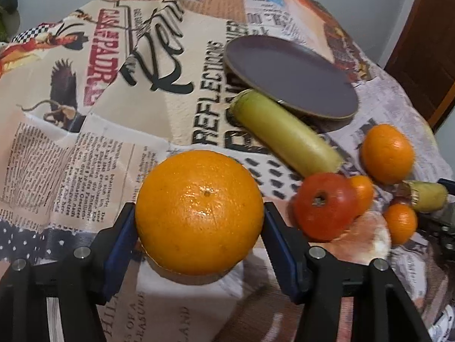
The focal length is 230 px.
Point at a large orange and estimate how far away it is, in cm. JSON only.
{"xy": [199, 208], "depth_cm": 9.3}
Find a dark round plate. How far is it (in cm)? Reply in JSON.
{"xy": [287, 71], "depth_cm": 29.0}
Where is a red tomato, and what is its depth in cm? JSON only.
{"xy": [324, 204], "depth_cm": 12.7}
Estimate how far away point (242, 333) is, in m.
0.095
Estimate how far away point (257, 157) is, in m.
0.193
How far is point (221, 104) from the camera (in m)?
0.234
